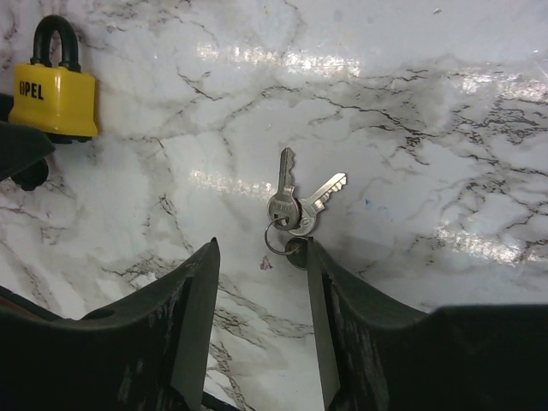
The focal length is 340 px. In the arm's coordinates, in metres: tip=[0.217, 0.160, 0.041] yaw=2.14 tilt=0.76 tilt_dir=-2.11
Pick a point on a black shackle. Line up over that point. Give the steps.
Black shackle: at (52, 23)
Going straight down, the gripper lands at: (285, 235)
Offset right in the image ~ -0.127 m
Offset up in the image ~ 0.112 m
Image right, in the arm's axes = (cos(yaw), sin(yaw)) = (cos(2.14), sin(2.14)) = (-0.539, 0.842)
Image up, in the arm's axes = (-sin(yaw), cos(yaw)) = (-0.842, -0.539)
Move = offset right * image right + offset up * image up = -0.127 * (-0.539, 0.842) + 0.112 * (-0.842, -0.539) = (-0.026, -0.167) m
New position = tip + move = (0.217, 0.160) + (-0.026, -0.167) = (0.191, -0.007) m
Distance to move = sqrt((-0.026)**2 + (-0.167)**2) = 0.169 m
Lined up before moving (within 0.02 m)? 0.169 >= 0.02, so no
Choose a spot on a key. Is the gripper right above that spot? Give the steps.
Key: at (282, 205)
Going straight down, the gripper lands at: (285, 235)
Offset right in the image ~ -0.001 m
Offset up in the image ~ 0.016 m
Image right, in the arm's axes = (cos(yaw), sin(yaw)) = (cos(2.14), sin(2.14)) = (-0.539, 0.842)
Image up, in the arm's axes = (-sin(yaw), cos(yaw)) = (-0.842, -0.539)
Move = offset right * image right + offset up * image up = -0.001 * (-0.539, 0.842) + 0.016 * (-0.842, -0.539) = (-0.013, -0.009) m
New position = tip + move = (0.217, 0.160) + (-0.013, -0.009) = (0.204, 0.151) m
Distance to move = sqrt((-0.013)**2 + (-0.009)**2) = 0.016 m
Lined up (within 0.02 m)? 0.016 < 0.02, so yes
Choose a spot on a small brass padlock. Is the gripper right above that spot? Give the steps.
Small brass padlock: at (54, 98)
Going straight down, the gripper lands at: (285, 235)
Offset right in the image ~ -0.117 m
Offset up in the image ~ 0.071 m
Image right, in the arm's axes = (cos(yaw), sin(yaw)) = (cos(2.14), sin(2.14)) = (-0.539, 0.842)
Image up, in the arm's axes = (-sin(yaw), cos(yaw)) = (-0.842, -0.539)
Move = offset right * image right + offset up * image up = -0.117 * (-0.539, 0.842) + 0.071 * (-0.842, -0.539) = (0.003, -0.137) m
New position = tip + move = (0.217, 0.160) + (0.003, -0.137) = (0.220, 0.023) m
Distance to move = sqrt(0.003**2 + (-0.137)**2) = 0.137 m
Lined up (within 0.02 m)? 0.137 >= 0.02, so no
